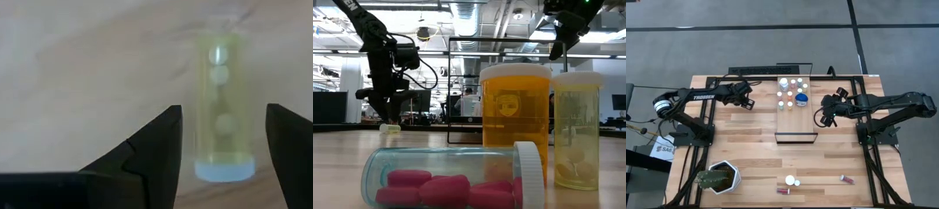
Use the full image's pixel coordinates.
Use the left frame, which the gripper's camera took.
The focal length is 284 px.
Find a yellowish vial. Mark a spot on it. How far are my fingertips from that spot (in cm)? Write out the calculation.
Where the fingertips would meet: pixel (223, 118), depth ≈ 11.0 cm
Yellowish vial: pixel (220, 108), depth ≈ 13.9 cm
Ahead = object depth - fingertip depth = 13.9 - 11.0 = 2.9 cm
Right of the fingertips ≈ 0.1 cm
Down from the fingertips ≈ 0.1 cm
Total distance = √(ahead² + right² + down²) = √(2.9² + 0.1² + 0.1²) = 2.9 cm
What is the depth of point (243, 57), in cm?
14.1
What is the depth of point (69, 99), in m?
0.149
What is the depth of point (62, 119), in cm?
14.9
